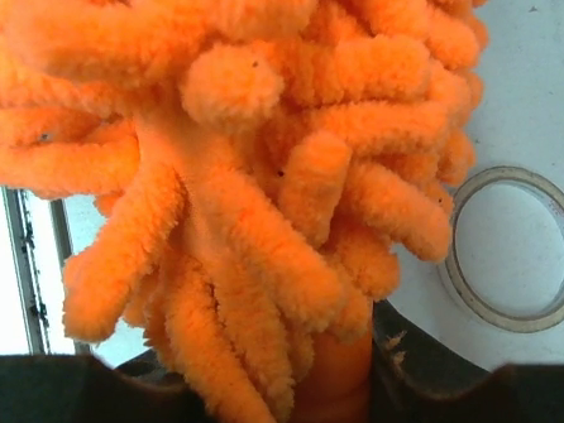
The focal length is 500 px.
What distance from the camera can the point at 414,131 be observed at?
7.3 centimetres

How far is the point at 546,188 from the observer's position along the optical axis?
278 millimetres

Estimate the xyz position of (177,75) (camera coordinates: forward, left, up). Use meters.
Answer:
(0.066, 0.013, 0.018)

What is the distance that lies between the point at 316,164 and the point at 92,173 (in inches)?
1.33

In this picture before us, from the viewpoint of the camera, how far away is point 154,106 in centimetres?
6.9

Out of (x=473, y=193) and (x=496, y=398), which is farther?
(x=473, y=193)

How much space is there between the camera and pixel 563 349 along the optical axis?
0.879 ft

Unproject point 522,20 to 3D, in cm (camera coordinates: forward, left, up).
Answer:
(30.9, -15.3, 12.1)

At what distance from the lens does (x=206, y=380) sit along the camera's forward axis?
0.070m

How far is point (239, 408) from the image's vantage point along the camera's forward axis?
7.3 centimetres

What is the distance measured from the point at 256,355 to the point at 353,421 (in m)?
0.032

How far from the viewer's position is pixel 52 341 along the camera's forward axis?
0.231 m

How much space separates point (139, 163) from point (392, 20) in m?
0.043

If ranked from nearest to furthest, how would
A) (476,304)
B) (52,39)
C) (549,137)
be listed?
(52,39), (476,304), (549,137)

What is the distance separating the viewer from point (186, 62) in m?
0.064

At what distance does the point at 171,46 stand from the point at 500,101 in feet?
0.909

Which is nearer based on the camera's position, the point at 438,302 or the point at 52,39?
the point at 52,39

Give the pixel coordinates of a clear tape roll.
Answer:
(516, 322)
